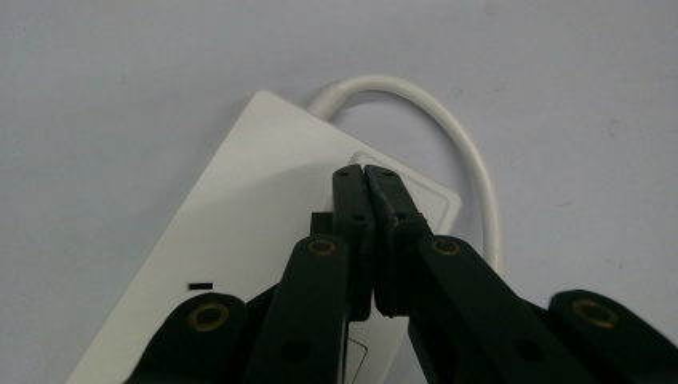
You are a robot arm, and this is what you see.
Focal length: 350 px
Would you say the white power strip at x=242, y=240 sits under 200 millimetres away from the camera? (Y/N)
Y
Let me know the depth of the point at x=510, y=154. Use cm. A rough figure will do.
~16 centimetres
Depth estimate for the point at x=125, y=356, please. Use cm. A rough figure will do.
~10 centimetres
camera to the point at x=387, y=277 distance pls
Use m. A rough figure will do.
~0.08 metres
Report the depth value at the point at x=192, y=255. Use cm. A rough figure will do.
~11 centimetres
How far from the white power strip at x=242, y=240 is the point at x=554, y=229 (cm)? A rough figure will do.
~13 centimetres
